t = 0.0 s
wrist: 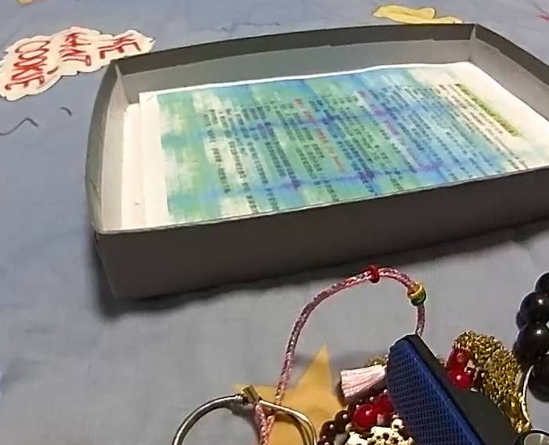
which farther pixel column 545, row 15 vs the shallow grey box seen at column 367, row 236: pixel column 545, row 15
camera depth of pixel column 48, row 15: 49 cm
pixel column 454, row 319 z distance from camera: 18 cm
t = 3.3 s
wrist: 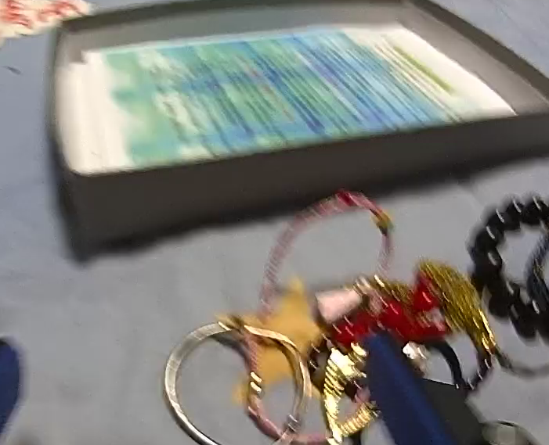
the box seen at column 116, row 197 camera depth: 17 cm
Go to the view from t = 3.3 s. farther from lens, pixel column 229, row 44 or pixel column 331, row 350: pixel column 229, row 44
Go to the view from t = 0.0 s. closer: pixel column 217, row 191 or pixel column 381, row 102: pixel column 217, row 191
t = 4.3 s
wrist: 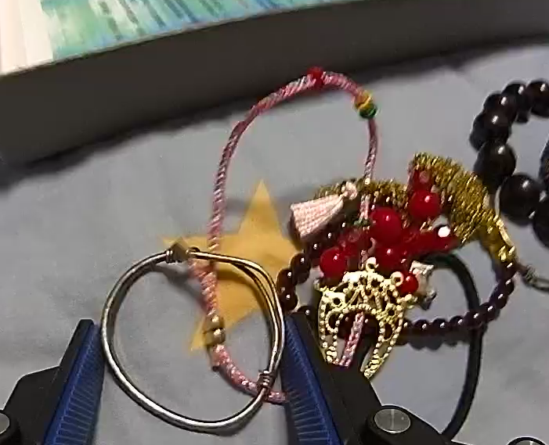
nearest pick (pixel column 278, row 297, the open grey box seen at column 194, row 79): pixel column 278, row 297
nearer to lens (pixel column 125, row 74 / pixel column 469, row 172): pixel column 125, row 74
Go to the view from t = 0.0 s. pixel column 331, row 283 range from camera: 19 cm
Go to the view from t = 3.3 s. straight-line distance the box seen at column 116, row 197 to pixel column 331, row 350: 10 cm
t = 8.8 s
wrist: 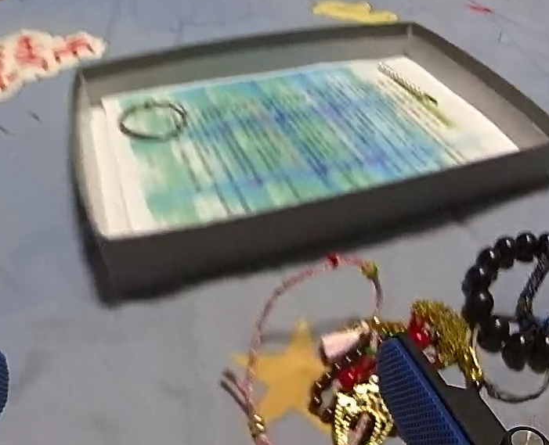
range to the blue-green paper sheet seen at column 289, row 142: 31 cm
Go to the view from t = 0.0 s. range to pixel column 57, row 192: 24 cm
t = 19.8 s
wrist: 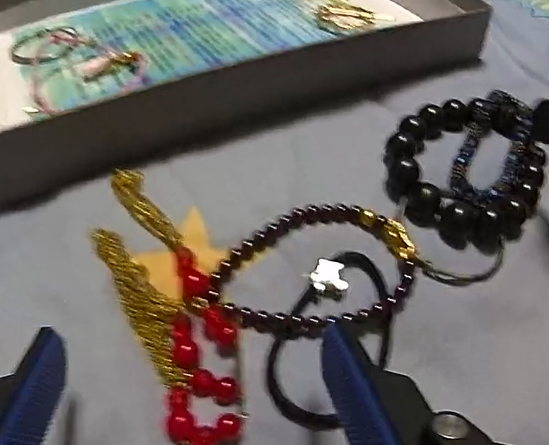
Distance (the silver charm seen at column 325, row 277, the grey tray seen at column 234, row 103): 9 cm
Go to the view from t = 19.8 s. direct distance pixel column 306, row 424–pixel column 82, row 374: 7 cm
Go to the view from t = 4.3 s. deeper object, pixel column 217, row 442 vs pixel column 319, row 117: pixel column 319, row 117
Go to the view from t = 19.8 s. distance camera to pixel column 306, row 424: 14 cm
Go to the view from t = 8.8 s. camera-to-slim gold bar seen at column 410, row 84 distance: 37 cm
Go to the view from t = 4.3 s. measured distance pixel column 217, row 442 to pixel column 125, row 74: 11 cm
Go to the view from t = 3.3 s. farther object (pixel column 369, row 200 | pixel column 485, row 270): pixel column 369, row 200
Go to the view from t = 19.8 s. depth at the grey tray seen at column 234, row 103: 20 cm
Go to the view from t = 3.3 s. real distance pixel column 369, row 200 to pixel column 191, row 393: 12 cm
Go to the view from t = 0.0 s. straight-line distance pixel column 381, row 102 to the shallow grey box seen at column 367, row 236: 15 cm
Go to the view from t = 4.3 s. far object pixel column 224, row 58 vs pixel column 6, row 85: pixel column 224, row 58
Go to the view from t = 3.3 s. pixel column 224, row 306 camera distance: 17 cm
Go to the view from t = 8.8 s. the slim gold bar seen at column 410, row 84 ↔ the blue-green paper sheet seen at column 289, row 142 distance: 14 cm
